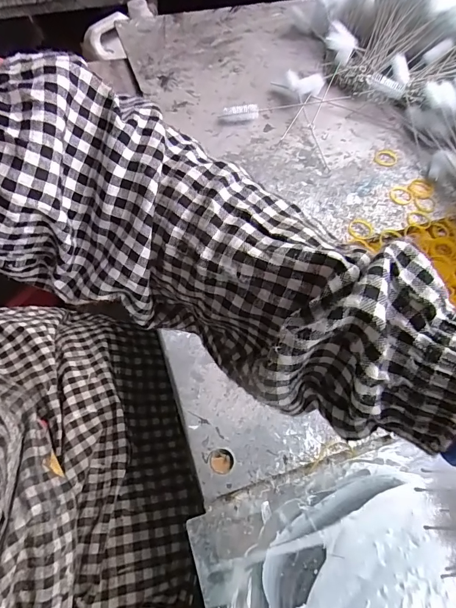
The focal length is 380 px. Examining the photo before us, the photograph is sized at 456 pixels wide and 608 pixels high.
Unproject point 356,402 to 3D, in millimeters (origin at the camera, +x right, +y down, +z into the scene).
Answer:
(53, 40, 157)

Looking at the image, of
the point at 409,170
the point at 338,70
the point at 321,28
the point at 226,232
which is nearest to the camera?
the point at 226,232

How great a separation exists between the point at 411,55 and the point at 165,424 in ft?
2.025

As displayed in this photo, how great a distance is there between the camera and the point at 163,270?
0.206 m

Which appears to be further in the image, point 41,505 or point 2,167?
point 41,505

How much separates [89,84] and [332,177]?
370 mm

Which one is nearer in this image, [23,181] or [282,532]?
[23,181]

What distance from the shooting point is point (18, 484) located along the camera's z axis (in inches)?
12.40

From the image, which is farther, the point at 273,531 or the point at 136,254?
the point at 273,531

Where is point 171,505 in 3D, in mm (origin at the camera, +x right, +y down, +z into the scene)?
(-59, 209, 395)

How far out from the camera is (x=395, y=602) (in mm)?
279

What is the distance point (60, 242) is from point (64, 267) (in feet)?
0.059

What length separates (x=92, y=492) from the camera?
38.2cm

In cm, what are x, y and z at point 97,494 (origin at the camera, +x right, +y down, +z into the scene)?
(-12.9, 18.8, 37.8)

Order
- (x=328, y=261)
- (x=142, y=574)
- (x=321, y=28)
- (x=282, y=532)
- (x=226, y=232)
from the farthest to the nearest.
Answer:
1. (x=321, y=28)
2. (x=142, y=574)
3. (x=282, y=532)
4. (x=226, y=232)
5. (x=328, y=261)

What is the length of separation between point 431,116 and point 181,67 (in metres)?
0.368

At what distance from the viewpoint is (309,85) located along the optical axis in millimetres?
537

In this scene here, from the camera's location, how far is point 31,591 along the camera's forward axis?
11.78 inches

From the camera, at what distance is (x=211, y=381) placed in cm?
36.3

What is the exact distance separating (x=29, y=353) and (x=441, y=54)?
2.181ft

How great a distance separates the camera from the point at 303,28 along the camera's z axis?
2.069 ft

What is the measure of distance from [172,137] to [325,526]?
30.5 centimetres

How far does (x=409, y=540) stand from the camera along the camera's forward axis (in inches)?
11.77
